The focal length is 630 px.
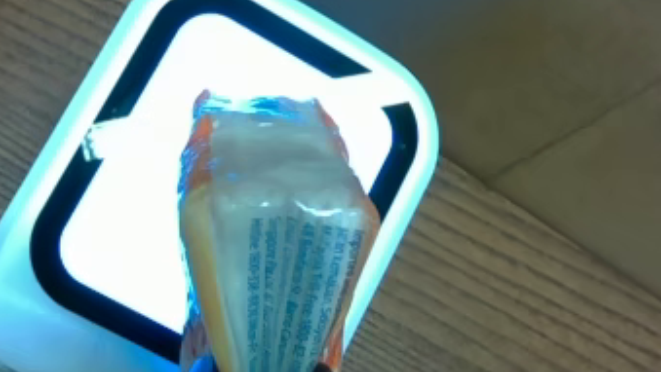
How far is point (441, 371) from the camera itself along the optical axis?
243 millimetres

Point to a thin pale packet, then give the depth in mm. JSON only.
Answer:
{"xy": [270, 244], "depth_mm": 77}

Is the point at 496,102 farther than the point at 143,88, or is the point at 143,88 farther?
the point at 496,102

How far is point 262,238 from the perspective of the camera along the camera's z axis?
0.251ft

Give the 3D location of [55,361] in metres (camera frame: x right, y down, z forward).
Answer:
(-0.063, 0.040, 0.141)

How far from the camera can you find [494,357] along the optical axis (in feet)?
0.83

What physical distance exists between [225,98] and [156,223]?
3.3 cm

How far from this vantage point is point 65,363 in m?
0.14

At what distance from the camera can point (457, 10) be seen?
0.22 meters

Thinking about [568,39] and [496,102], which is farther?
[496,102]

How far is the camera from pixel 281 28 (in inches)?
6.03

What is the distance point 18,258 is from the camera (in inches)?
5.34

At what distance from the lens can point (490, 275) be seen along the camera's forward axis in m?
0.27

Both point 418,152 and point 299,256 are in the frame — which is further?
point 418,152

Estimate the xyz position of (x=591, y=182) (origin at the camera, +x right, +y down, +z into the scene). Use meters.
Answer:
(0.103, -0.002, 0.261)

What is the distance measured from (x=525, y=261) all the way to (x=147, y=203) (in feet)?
0.60

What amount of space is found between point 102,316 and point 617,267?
9.43 inches

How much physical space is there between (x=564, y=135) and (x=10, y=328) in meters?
0.20

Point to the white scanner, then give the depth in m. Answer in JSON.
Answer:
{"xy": [43, 322], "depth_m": 0.137}
